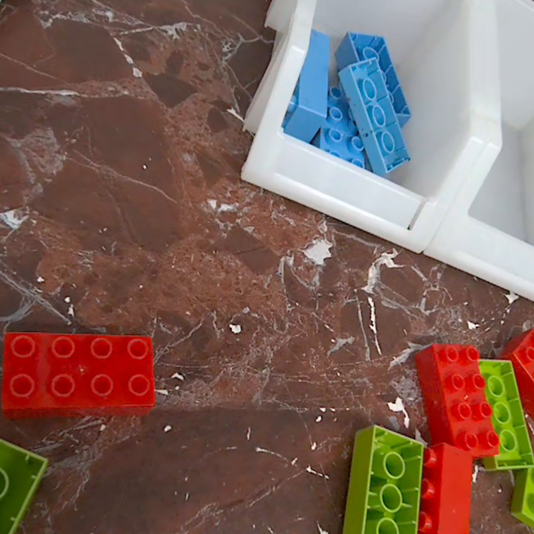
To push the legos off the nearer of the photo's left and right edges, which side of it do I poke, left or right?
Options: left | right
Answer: right
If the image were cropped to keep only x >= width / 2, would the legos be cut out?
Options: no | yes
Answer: yes
